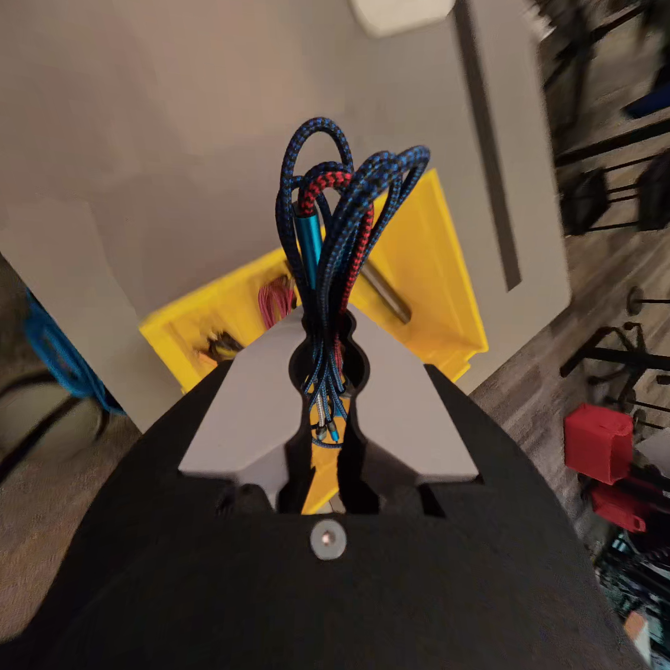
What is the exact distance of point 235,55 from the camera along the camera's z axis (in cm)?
28.4

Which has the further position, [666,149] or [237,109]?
[666,149]

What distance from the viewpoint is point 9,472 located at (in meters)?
0.550

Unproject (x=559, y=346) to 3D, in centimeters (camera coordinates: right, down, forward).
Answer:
(147.2, 7.4, 201.1)

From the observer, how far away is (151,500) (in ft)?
0.189

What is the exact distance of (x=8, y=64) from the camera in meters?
0.212

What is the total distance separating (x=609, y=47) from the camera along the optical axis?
1.818 m

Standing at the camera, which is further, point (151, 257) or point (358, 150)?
point (358, 150)

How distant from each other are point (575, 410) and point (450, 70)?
2.582 metres

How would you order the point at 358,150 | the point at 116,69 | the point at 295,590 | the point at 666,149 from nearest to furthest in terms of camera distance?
the point at 295,590, the point at 116,69, the point at 358,150, the point at 666,149

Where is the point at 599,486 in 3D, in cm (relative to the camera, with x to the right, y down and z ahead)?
(216.9, 124.4, 252.9)

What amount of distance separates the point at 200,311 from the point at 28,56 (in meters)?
0.222

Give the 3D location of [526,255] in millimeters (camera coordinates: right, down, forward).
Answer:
(345, -145, 550)

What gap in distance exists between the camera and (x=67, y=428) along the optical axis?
0.776 m

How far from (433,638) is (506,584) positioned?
1.4 cm

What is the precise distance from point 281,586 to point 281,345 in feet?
0.220

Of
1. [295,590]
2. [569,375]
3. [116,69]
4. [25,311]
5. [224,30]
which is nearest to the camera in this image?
[295,590]

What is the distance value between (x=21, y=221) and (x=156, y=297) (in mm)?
105

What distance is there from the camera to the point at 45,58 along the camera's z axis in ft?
0.724

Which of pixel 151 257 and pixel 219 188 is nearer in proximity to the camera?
pixel 151 257

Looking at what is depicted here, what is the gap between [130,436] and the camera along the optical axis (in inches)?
34.66

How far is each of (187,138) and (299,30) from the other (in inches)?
6.82

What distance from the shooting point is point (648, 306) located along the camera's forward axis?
2674 millimetres
